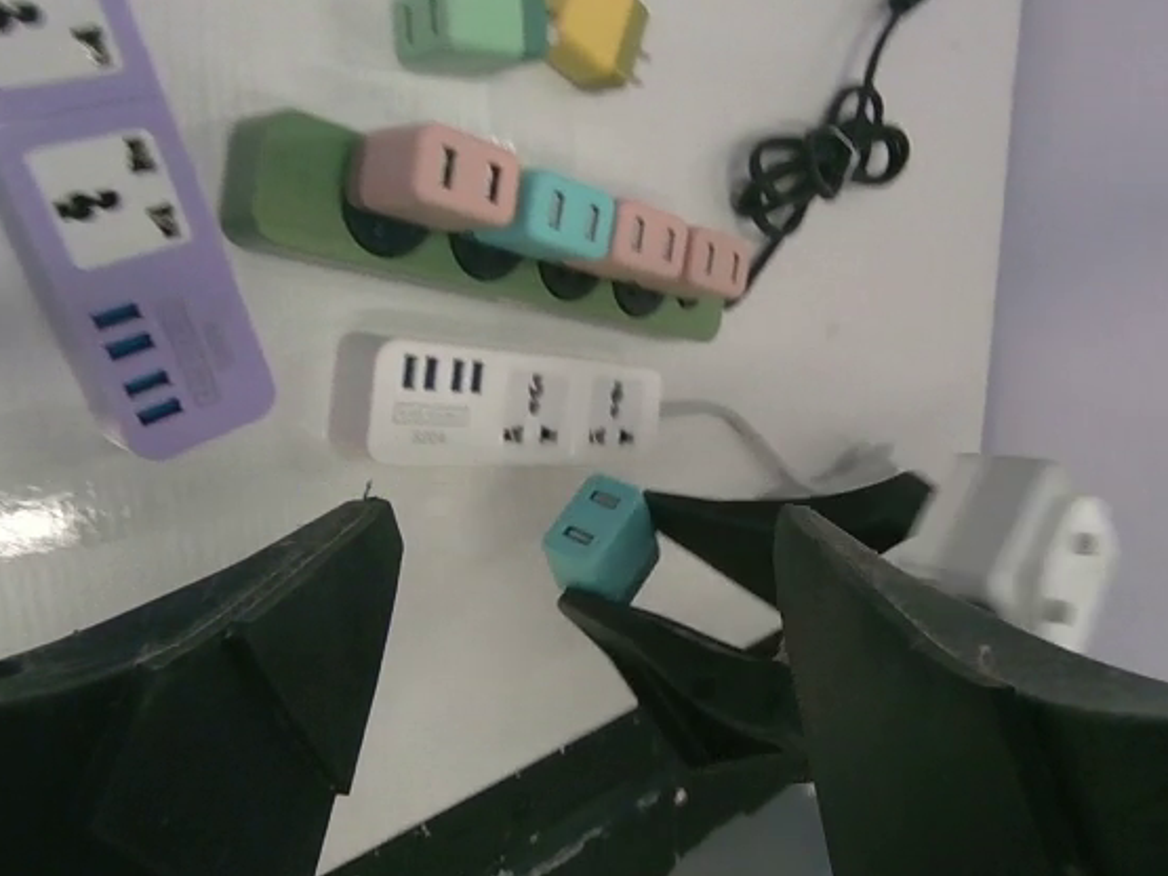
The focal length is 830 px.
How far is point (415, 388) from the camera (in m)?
0.32
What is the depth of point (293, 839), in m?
0.10
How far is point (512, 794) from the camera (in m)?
0.43
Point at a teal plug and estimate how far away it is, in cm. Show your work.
Location: (602, 548)
Opposite edges: (574, 586), (642, 493)
Size in pixels = √((642 - 574)² + (586 - 493)²) = 115 px
Real size ≈ 4.3 cm
Depth = focal length × real size / size in pixels = 830 × 4.3 / 115 = 31.0 cm
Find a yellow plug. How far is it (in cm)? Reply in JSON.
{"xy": [596, 15], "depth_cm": 35.3}
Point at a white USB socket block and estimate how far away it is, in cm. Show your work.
Location: (415, 401)
Opposite edges: (491, 463), (500, 350)
Size in pixels = √((500 - 491)² + (463 - 350)²) = 113 px
Real size ≈ 4.7 cm
Depth = focal length × real size / size in pixels = 830 × 4.7 / 113 = 34.5 cm
